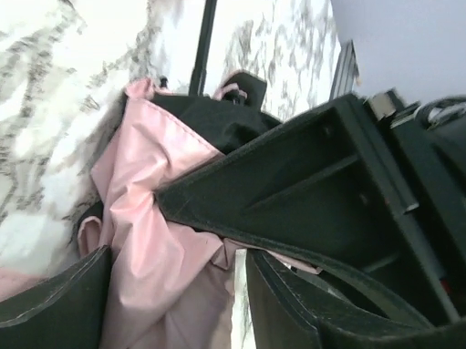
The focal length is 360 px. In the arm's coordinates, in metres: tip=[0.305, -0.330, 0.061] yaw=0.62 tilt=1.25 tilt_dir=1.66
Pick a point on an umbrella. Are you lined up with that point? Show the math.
Umbrella: at (163, 264)
Spot straight below the gripper: (182, 257)
Gap right in the image ~ -0.017 m
Gap up in the image ~ -0.001 m
Image right, in the arm's axes = (cos(yaw), sin(yaw)) = (cos(0.62), sin(0.62)) = (0.814, 0.581)
Image up, in the arm's axes = (-sin(yaw), cos(yaw)) = (-0.581, 0.814)
Move = gap right * image right + gap up * image up = -0.017 * (0.814, 0.581) + (-0.001) * (-0.581, 0.814) = (-0.013, -0.011) m
Target = tip + move = (0.305, -0.330) + (-0.013, -0.011) = (0.292, -0.341) m
Distance to move = sqrt((-0.013)**2 + (-0.011)**2) = 0.017 m
Lined up (within 0.02 m)? 0.017 < 0.02, so yes
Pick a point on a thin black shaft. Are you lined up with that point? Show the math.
Thin black shaft: at (203, 45)
Spot straight below the gripper: (182, 257)
Gap right in the image ~ 0.066 m
Gap up in the image ~ 0.135 m
Image right, in the arm's axes = (cos(yaw), sin(yaw)) = (cos(0.62), sin(0.62)) = (0.814, 0.581)
Image up, in the arm's axes = (-sin(yaw), cos(yaw)) = (-0.581, 0.814)
Move = gap right * image right + gap up * image up = 0.066 * (0.814, 0.581) + 0.135 * (-0.581, 0.814) = (-0.025, 0.148) m
Target = tip + move = (0.305, -0.330) + (-0.025, 0.148) = (0.280, -0.182) m
Distance to move = sqrt((-0.025)**2 + 0.148**2) = 0.150 m
Lined up (within 0.02 m)? 0.150 >= 0.02, so no
